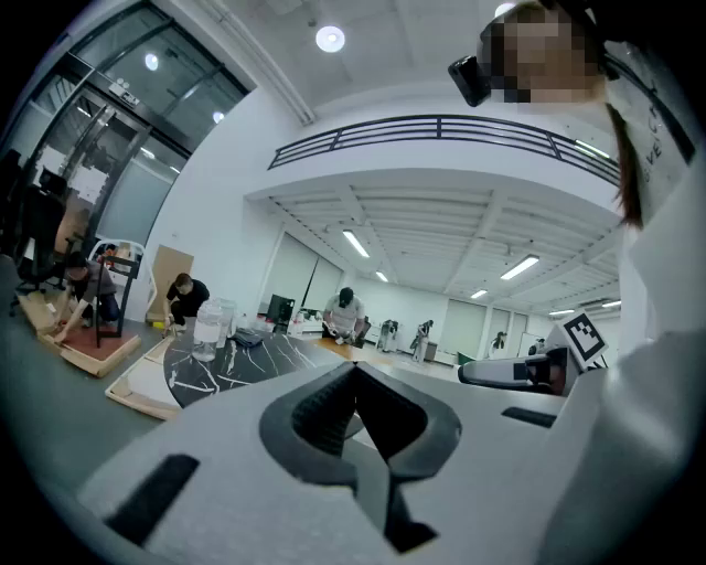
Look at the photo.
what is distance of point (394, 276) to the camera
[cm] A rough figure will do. Estimated at 554 cm.
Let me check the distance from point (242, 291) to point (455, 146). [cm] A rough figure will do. Straight line: 409 cm.
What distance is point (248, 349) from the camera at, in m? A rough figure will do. Maybe 0.60 m.
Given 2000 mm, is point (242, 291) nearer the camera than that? No
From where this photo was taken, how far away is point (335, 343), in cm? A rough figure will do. Point (335, 343) sits about 221 cm away.
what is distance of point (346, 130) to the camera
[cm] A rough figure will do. Approximately 222 cm.
